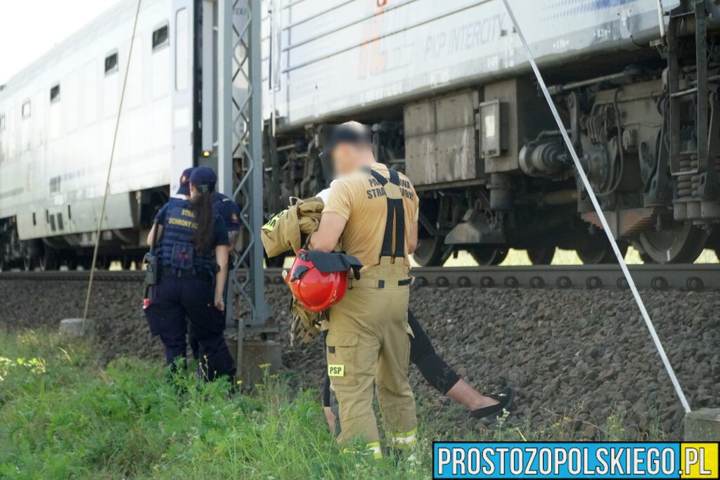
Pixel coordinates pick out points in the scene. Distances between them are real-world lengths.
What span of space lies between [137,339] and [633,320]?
7749mm

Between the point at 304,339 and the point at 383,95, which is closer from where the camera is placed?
the point at 304,339

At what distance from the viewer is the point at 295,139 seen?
83.9 ft

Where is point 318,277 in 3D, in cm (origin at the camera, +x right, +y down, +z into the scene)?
(-17, 16, 839)

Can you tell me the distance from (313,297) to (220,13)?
7.66 meters

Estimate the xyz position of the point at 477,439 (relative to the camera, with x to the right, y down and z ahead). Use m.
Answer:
(0.58, 0.99, 9.89)

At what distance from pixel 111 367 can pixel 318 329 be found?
6.38m

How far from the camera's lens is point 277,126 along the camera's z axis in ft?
80.8

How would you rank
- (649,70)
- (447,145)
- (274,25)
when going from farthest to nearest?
1. (274,25)
2. (447,145)
3. (649,70)

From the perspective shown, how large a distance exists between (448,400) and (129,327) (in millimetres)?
10016

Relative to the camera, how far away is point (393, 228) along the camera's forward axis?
8867mm

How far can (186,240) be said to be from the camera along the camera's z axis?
13.6m

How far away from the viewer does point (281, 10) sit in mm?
24375

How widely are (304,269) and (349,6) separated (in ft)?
43.7

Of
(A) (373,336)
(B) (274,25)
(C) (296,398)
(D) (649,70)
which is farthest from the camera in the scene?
(B) (274,25)

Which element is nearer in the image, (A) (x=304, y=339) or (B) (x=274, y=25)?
(A) (x=304, y=339)

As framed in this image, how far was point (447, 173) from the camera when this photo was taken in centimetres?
1975

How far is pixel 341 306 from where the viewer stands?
8734mm

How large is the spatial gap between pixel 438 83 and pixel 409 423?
10.2 m

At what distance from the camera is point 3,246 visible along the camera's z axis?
49531 mm

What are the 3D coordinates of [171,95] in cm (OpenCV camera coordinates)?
(-223, -171, 2364)

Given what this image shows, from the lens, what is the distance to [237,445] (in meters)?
9.89
